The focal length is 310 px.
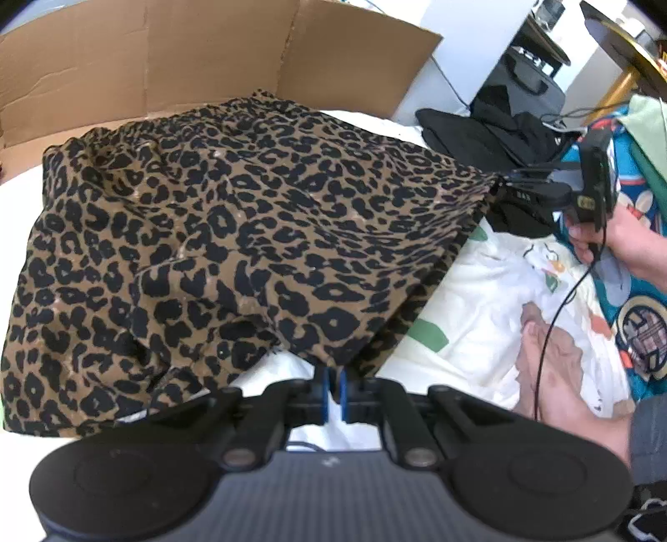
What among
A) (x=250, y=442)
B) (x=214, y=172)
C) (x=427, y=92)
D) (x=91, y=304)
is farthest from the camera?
(x=427, y=92)

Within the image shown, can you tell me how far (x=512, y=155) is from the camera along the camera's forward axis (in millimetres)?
511

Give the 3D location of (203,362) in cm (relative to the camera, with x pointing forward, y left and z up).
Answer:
(20.7, 9.3, -5.2)

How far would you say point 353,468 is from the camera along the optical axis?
5.6 centimetres

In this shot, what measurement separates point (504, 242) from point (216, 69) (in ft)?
1.662

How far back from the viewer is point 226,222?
25.8 cm

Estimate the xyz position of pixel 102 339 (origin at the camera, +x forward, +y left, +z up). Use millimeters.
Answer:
(190, 180, -37)

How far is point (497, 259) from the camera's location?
37.5cm

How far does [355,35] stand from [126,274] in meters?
0.424

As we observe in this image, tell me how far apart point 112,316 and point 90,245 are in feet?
0.244

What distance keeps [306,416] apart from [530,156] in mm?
692

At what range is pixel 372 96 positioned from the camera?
0.440 m

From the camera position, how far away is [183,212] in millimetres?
267

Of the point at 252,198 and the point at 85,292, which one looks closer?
the point at 85,292

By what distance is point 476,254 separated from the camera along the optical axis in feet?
1.192

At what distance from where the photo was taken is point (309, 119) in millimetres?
375

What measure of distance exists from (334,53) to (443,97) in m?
0.247

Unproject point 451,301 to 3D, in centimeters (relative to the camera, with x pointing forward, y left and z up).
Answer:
(30.9, -13.0, -1.0)

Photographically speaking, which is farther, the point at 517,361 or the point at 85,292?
the point at 517,361

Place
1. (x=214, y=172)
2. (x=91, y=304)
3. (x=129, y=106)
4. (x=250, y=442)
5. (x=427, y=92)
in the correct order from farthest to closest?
(x=427, y=92)
(x=129, y=106)
(x=214, y=172)
(x=91, y=304)
(x=250, y=442)

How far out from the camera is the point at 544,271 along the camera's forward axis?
1.278ft

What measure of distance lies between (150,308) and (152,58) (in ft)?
1.280

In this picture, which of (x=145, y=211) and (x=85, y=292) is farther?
(x=145, y=211)
